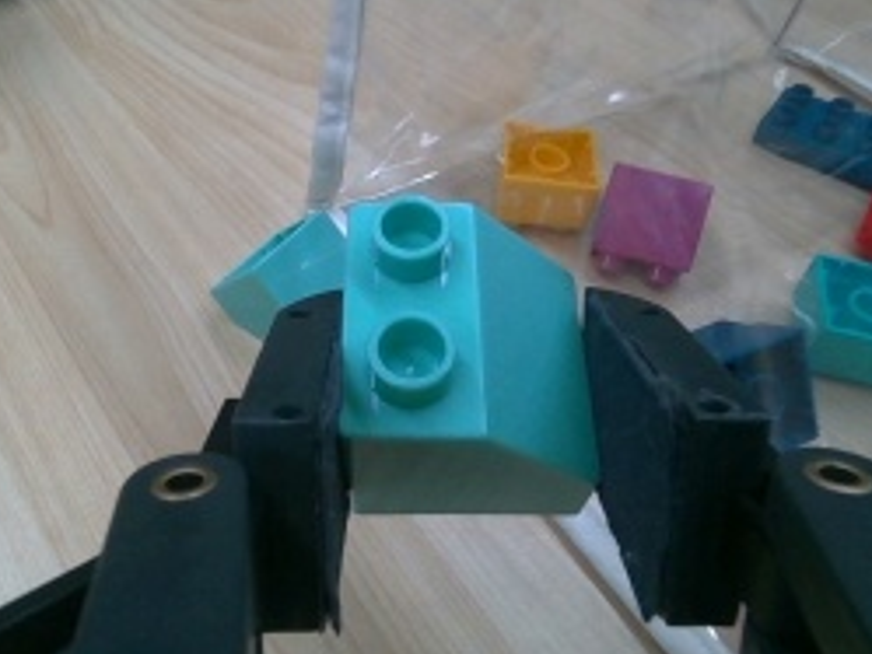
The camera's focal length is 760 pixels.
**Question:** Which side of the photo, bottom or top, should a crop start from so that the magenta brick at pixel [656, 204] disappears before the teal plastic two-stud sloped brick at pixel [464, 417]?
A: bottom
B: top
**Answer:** B: top

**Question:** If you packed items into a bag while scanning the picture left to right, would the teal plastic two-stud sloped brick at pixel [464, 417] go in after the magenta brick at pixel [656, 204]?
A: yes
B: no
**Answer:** B: no

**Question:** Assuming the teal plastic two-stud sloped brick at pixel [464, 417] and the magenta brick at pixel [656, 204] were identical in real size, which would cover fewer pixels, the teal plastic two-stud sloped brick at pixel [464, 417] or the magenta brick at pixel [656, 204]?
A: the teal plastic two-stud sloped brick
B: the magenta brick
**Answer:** B: the magenta brick

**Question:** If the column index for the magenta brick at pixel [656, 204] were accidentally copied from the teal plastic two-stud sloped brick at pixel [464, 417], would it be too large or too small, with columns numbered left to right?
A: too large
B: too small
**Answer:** B: too small

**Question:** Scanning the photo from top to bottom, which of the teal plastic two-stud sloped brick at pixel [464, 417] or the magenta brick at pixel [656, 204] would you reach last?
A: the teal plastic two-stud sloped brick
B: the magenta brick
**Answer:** A: the teal plastic two-stud sloped brick

